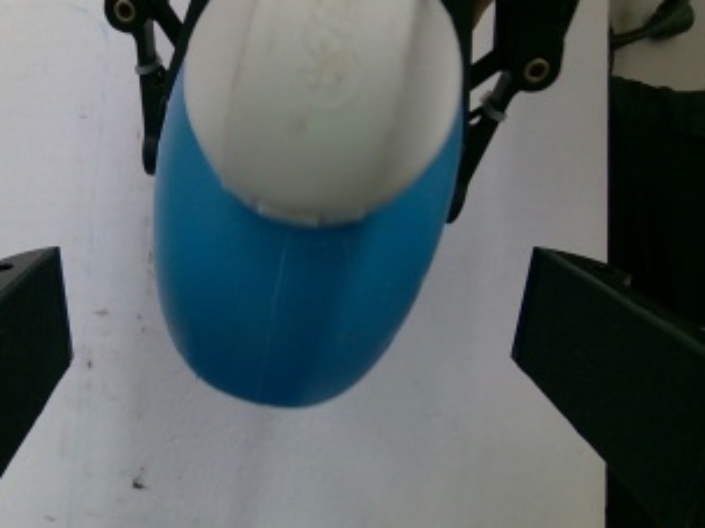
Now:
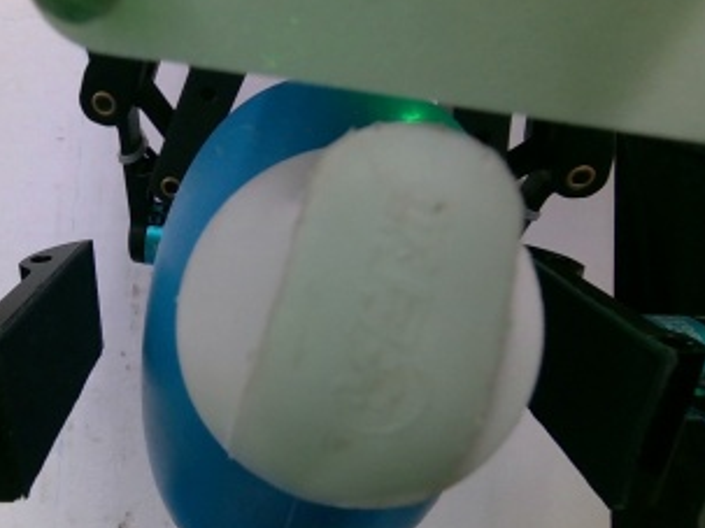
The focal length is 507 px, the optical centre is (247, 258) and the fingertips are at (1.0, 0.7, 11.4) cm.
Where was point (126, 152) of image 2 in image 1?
[142, 63]
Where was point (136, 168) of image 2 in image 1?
[150, 80]
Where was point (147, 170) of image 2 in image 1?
[160, 83]
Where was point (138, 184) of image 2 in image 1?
[152, 94]
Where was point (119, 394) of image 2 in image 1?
[135, 355]
